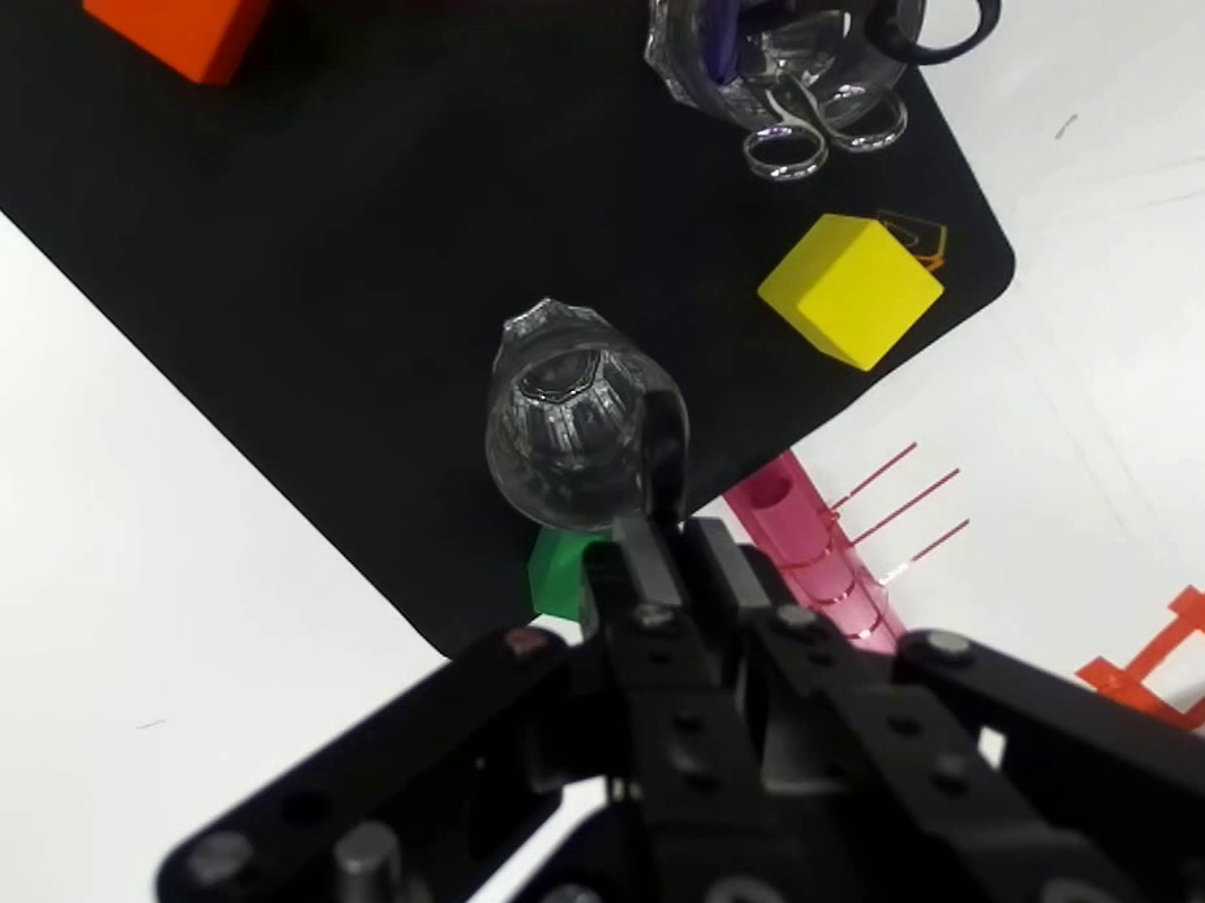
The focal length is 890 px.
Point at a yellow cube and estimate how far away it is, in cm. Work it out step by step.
Pixel: (850, 288)
Opposite edges: (800, 242), (902, 335)
Span in the image = √((902 − 800)² + (335 − 242)²) = 138 px
Actual span ≈ 6.5 cm
Distance from the camera = focal length × actual span / span in the image = 890 × 6.5 / 138 = 41.9 cm
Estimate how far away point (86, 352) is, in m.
0.44
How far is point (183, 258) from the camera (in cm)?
42.4
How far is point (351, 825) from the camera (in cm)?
8.6
